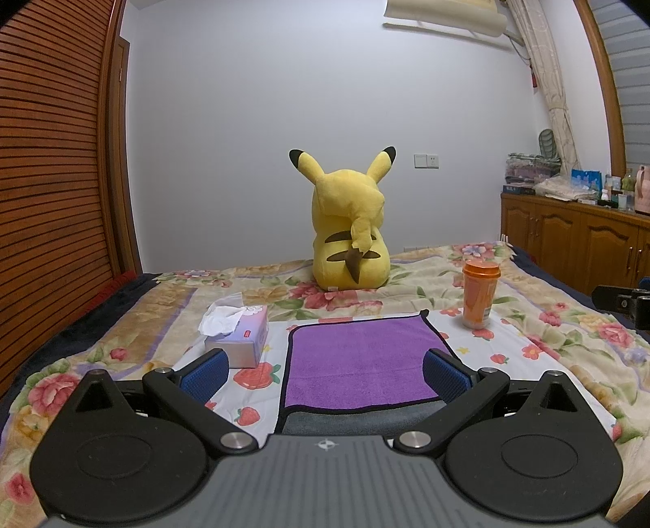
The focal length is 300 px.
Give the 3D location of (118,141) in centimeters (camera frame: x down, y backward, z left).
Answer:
(-88.7, -141.8, 133.4)

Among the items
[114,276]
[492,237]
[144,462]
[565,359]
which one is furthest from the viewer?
[492,237]

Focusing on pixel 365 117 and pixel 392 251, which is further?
pixel 392 251

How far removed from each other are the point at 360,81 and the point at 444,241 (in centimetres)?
118.2

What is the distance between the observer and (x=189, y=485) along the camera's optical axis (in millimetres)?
42

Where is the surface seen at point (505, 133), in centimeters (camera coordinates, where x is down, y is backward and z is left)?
(-104.5, -167.3, -124.5)

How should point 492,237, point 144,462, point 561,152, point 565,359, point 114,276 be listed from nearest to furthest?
point 144,462 → point 565,359 → point 114,276 → point 561,152 → point 492,237

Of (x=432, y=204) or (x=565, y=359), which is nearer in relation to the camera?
(x=565, y=359)

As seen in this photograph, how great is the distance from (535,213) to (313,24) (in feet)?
5.98

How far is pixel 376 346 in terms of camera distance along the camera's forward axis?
535 millimetres

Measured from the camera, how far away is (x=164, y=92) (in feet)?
4.79

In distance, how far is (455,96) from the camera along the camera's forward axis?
1.60 metres

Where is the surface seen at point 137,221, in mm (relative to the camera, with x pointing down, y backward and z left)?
(-400, -1711, 1282)

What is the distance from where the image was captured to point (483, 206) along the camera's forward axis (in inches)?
72.66

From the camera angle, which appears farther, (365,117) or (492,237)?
(492,237)

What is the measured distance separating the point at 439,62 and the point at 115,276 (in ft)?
7.10

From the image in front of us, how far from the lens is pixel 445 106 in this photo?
1.63 metres

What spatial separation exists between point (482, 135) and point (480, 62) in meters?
0.58

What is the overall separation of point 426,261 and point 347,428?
84.4cm

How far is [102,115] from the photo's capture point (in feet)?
2.17

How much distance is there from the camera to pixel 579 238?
44.56 inches

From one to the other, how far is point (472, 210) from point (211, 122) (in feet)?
5.85

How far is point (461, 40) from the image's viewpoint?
1.46 m
